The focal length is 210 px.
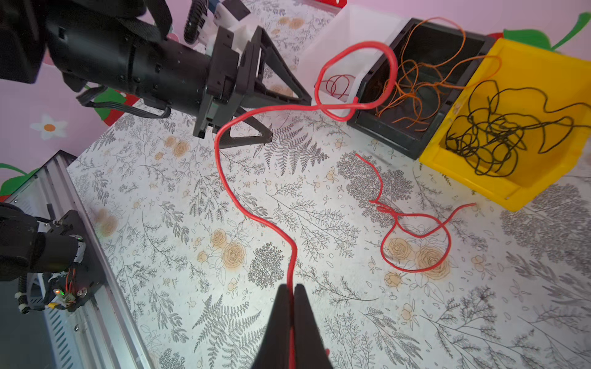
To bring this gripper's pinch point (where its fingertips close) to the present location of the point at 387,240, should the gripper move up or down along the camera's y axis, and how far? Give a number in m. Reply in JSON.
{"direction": "down", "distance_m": 0.031}

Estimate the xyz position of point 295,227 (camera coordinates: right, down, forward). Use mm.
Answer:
(6, 73, 333)

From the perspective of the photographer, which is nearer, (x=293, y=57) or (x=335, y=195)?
(x=335, y=195)

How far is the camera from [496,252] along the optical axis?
262 mm

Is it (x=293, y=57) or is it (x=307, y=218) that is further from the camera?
(x=293, y=57)

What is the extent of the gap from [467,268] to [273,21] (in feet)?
2.111

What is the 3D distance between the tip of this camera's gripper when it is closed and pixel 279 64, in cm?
18.5

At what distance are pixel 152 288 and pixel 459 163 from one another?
50.3 cm

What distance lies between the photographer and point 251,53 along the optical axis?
0.171 m

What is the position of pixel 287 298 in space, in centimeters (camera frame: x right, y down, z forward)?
(-0.2, 4.5, 8.3)

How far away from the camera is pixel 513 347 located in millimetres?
227

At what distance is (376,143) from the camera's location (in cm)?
35.5

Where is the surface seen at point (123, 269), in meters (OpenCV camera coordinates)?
(-0.309, 0.155, 0.379)

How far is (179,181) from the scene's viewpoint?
0.424 metres

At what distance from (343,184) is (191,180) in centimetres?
29.7

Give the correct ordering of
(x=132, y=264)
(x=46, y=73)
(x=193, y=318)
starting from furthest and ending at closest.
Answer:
(x=46, y=73) > (x=132, y=264) > (x=193, y=318)

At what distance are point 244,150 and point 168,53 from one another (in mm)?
243

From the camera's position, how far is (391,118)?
0.362 metres

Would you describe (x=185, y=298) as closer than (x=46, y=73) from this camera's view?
Yes

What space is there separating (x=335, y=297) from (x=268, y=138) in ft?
0.745

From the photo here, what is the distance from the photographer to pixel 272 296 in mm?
303

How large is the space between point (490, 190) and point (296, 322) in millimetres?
312

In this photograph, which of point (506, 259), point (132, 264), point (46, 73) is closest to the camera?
point (506, 259)

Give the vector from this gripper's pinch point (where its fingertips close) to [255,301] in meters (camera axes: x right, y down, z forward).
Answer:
(-0.053, 0.119, 0.212)

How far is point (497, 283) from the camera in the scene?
0.250m

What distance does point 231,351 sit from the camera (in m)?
0.289

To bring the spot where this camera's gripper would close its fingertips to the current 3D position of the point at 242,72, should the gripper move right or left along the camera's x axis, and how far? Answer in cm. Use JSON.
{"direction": "left", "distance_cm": 3.8}
